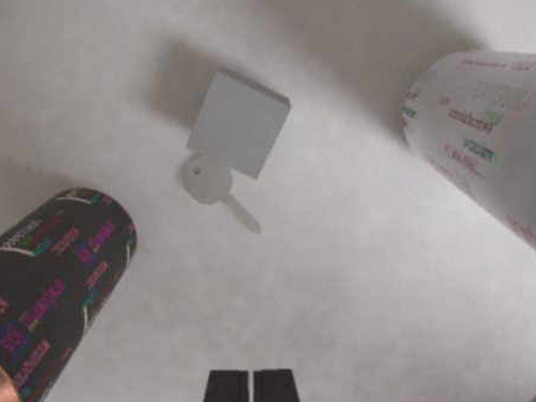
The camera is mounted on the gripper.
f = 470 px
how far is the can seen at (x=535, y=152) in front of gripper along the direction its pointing Approx. 1.0 cm
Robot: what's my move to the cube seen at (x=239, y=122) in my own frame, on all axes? Left 0.4 cm, up 5.4 cm, forward 9.8 cm
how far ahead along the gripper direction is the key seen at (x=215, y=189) Approx. 12.8 cm
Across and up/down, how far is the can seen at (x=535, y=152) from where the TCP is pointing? Right 6.7 cm, up 6.4 cm
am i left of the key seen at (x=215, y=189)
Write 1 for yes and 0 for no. 0
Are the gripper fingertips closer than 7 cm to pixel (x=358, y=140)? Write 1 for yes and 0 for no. 0
